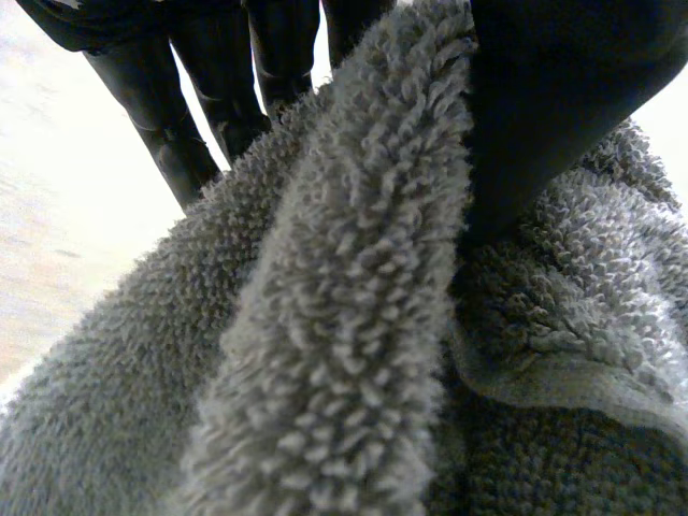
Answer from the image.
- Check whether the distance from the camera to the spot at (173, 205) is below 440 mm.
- Nope
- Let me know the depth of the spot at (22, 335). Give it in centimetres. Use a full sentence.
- The distance from the camera to the spot at (22, 335) is 52.0 cm.
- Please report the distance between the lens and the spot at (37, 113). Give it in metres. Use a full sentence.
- From the lens, the spot at (37, 113) is about 0.663 m away.
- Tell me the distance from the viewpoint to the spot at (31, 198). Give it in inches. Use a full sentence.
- The camera sees the spot at (31, 198) at a depth of 23.6 in.
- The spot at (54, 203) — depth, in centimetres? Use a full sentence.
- The z-distance from the camera to the spot at (54, 203) is 60.6 cm.
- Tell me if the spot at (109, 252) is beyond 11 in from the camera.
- Yep
